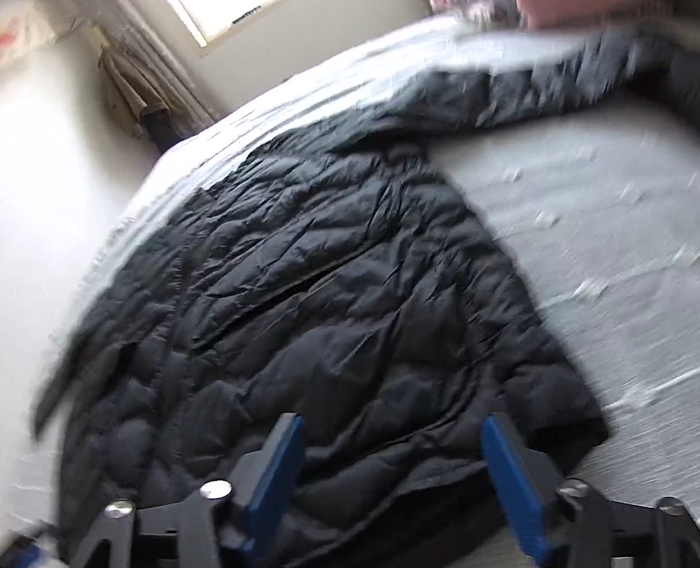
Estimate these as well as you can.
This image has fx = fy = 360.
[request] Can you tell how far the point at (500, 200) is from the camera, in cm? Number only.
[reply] 27.4
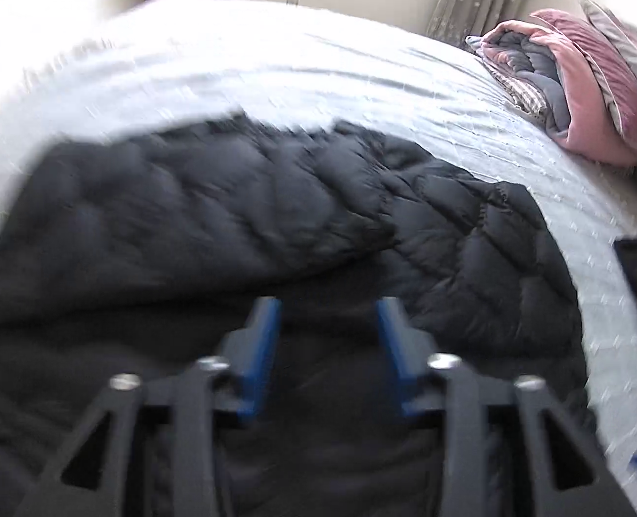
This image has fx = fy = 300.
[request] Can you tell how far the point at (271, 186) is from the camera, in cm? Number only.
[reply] 23.4
